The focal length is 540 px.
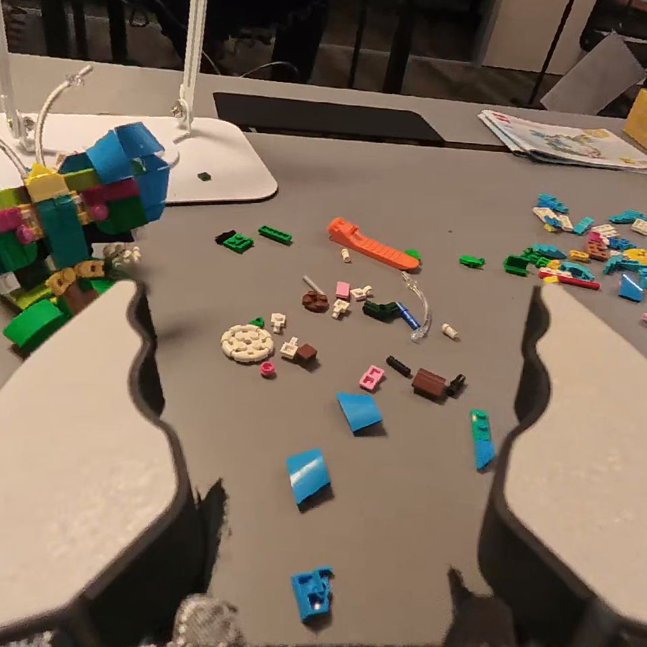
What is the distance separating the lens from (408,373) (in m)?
0.301

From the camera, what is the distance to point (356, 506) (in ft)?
0.771

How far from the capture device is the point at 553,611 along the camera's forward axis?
0.220 feet

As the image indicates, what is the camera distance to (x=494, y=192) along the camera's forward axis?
52.8 cm

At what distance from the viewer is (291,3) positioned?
1.612m

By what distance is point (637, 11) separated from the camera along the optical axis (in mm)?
2606

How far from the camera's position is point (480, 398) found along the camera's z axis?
0.981ft

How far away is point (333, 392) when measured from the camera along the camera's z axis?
11.25 inches

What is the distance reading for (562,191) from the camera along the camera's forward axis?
557 millimetres

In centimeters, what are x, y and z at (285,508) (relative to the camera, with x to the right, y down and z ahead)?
(-1.6, 7.8, 23.0)
